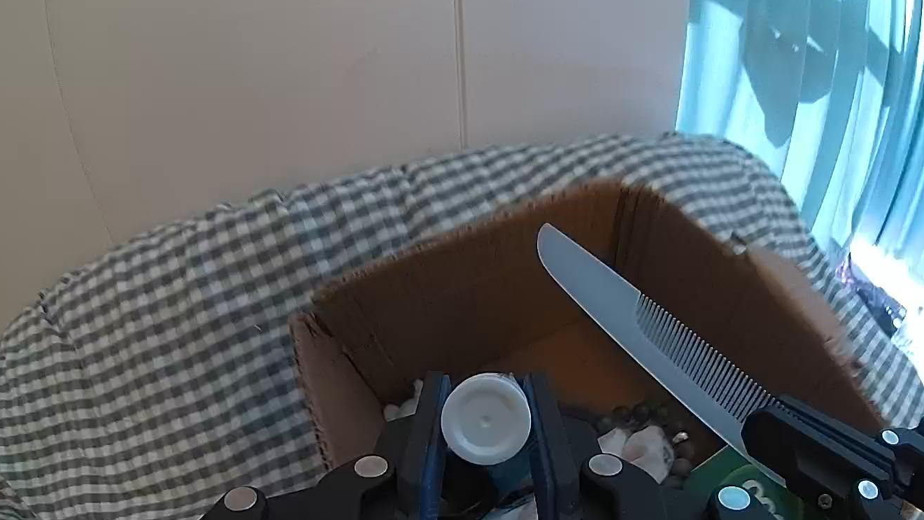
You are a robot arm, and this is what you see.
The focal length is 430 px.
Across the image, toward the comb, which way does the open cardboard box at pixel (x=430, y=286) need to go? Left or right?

right

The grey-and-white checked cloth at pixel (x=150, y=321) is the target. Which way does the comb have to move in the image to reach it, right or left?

left

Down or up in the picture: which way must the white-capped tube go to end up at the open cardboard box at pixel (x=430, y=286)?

up

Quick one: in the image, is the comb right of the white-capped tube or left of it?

right

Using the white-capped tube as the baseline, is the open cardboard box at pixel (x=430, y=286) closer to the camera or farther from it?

farther

